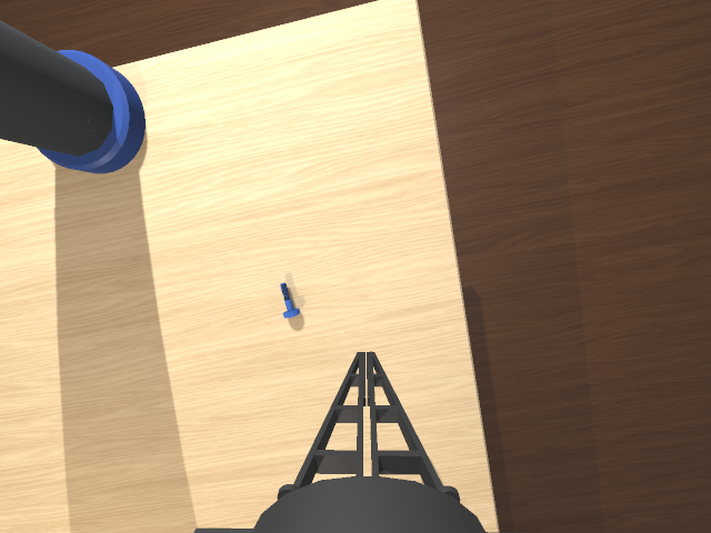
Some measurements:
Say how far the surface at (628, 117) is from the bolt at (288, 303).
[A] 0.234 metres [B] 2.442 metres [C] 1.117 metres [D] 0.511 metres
[C] 1.117 metres
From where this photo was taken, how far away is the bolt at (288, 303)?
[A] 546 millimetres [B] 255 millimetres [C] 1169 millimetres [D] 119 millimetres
[B] 255 millimetres
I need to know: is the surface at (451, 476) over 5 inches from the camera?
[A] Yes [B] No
[A] Yes
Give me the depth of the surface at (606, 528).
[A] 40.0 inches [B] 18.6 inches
[A] 40.0 inches
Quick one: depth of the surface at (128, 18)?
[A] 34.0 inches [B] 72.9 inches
[A] 34.0 inches
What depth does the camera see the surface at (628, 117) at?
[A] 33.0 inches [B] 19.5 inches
[A] 33.0 inches
